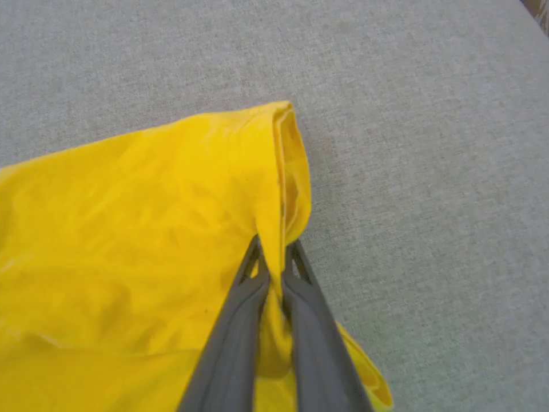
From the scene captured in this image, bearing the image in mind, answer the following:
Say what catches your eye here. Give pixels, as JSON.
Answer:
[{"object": "rolled hem", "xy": [290, 154]}]

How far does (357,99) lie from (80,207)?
14.0cm

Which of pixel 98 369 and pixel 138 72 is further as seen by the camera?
pixel 138 72

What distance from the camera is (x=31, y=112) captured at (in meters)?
0.153

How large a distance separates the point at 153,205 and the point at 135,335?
0.052m

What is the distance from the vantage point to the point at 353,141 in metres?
0.137

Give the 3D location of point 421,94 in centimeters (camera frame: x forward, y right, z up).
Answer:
(14.4, 7.6, 5.8)

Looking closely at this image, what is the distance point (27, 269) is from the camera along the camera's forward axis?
11.6 cm

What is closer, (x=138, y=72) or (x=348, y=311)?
(x=348, y=311)

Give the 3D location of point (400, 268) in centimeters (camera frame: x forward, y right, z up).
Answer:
(12.3, 5.5, -2.7)

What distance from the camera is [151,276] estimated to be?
4.48 inches

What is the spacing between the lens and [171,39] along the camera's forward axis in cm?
15.9

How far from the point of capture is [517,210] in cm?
12.7

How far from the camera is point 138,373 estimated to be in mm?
108

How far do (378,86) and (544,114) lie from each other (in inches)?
3.43

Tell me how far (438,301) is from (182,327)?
10.8 cm

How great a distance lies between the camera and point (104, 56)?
0.527 ft
